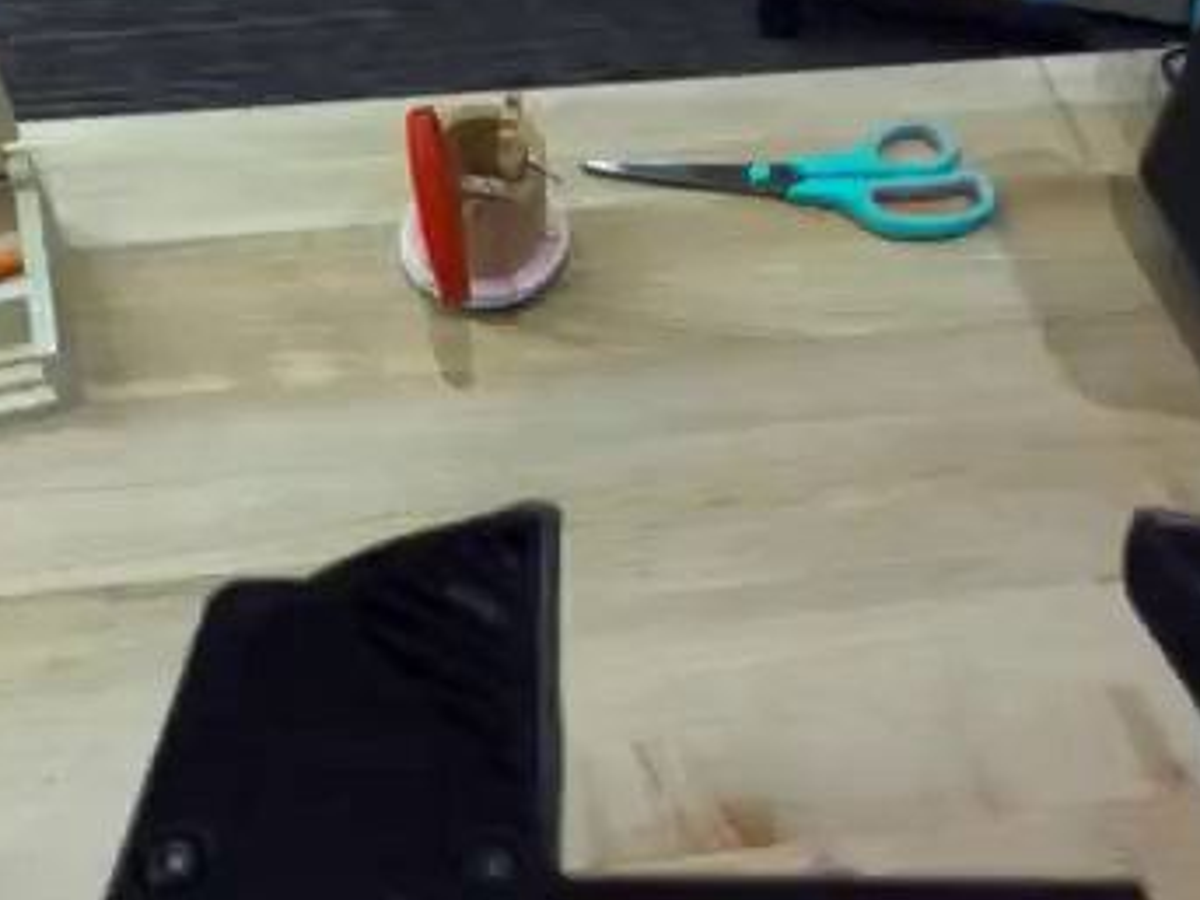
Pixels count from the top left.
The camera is 19.1 inches above the work surface.
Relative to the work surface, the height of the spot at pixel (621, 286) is 0.0 inches.
